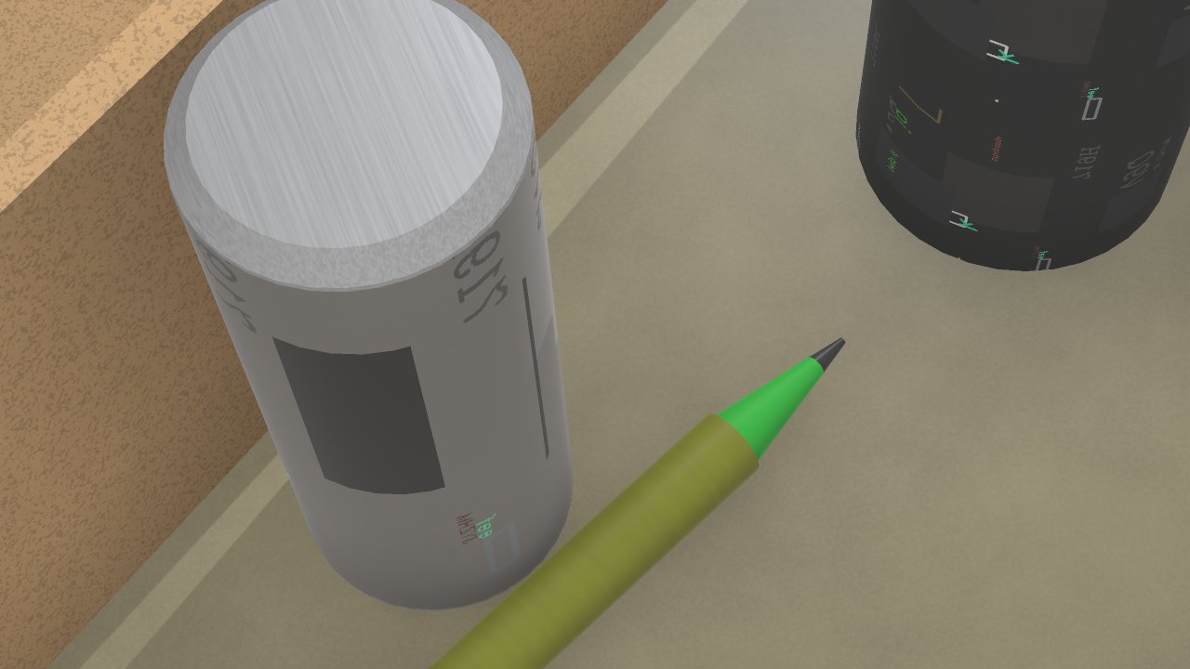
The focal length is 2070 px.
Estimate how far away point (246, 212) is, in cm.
28.4
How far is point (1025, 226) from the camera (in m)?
0.407
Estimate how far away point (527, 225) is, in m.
0.302
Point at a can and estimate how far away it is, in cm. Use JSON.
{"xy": [385, 282], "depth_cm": 28.3}
